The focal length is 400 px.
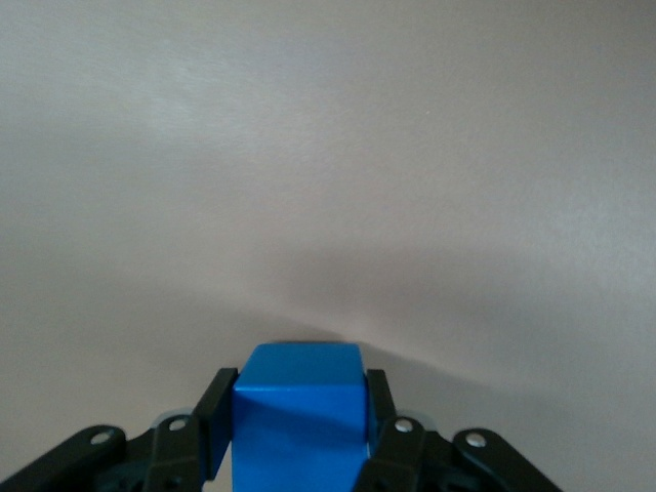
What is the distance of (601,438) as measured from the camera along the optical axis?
192 mm

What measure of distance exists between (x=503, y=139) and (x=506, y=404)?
126mm

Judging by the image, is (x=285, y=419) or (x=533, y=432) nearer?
(x=285, y=419)

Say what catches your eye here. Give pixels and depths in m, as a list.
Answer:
- blue block (299, 420): 0.132 m

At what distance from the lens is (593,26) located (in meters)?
0.168

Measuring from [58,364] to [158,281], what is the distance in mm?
71

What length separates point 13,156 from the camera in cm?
18.7

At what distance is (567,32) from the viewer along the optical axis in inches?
6.64

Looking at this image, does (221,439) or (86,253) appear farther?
(86,253)

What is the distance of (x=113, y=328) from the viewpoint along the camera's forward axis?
19.6cm

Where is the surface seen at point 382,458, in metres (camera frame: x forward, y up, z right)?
(0.097, -0.052, 0.013)

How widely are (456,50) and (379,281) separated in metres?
0.108

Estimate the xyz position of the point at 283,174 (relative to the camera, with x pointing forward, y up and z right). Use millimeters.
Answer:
(182, 33, -22)

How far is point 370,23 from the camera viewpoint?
17.2 centimetres

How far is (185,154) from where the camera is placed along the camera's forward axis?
18.3 cm

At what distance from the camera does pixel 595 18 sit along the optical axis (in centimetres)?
16.8

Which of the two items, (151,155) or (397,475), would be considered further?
(151,155)

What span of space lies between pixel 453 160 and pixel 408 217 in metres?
0.032
